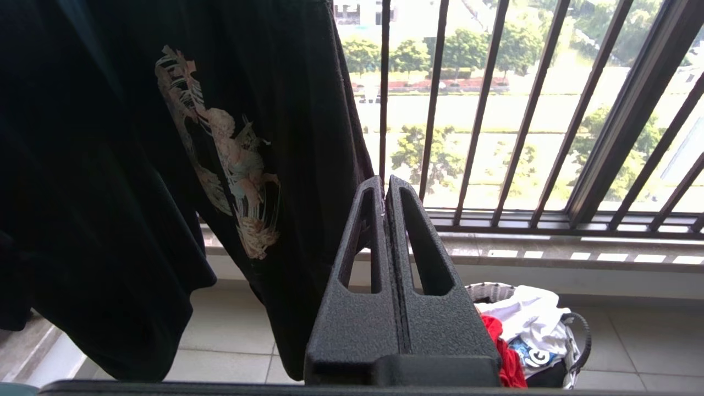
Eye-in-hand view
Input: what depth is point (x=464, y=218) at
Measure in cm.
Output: 118.9 cm
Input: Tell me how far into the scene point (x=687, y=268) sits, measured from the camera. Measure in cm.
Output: 109.6 cm
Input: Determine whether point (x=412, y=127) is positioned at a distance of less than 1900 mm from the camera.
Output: Yes
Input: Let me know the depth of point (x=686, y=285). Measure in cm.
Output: 116.0 cm
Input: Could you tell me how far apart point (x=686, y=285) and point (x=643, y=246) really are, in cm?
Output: 20.0 cm
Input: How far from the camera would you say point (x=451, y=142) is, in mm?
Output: 1014 mm
